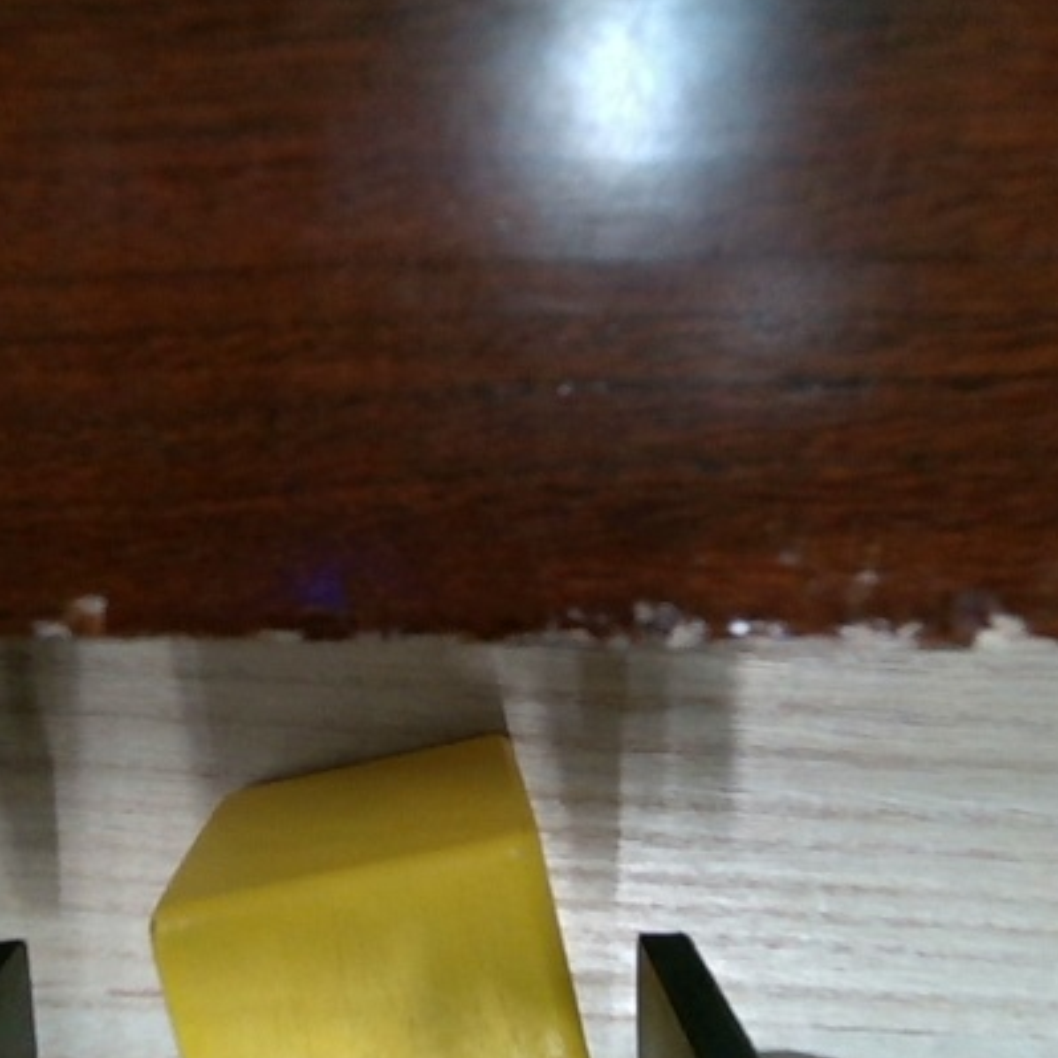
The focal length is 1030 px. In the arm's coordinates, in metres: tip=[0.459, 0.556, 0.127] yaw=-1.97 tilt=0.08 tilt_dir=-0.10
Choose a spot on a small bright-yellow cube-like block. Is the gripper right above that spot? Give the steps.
Small bright-yellow cube-like block: pixel (372, 990)
Spot straight below the gripper: (336, 955)
Gap right in the image: about 0.008 m
Gap up in the image: about 0.013 m (measured in the arm's xy plane; from this camera angle, the point appears below the landing spot)
Image right, in the arm's axes = (cos(yaw), sin(yaw)) = (cos(-1.97), sin(-1.97)) = (-0.389, -0.921)
Image up, in the arm's axes = (-sin(yaw), cos(yaw)) = (0.921, -0.389)
Move = gap right * image right + gap up * image up = 0.008 * (-0.389, -0.921) + 0.013 * (0.921, -0.389) = (0.009, -0.012) m
Target = tip + move = (0.459, 0.556) + (0.009, -0.012) = (0.468, 0.544) m
Distance to move = sqrt(0.009^2 + (-0.012)^2) = 0.015 m
Lined up (within 0.02 m)? 0.015 < 0.02, so yes
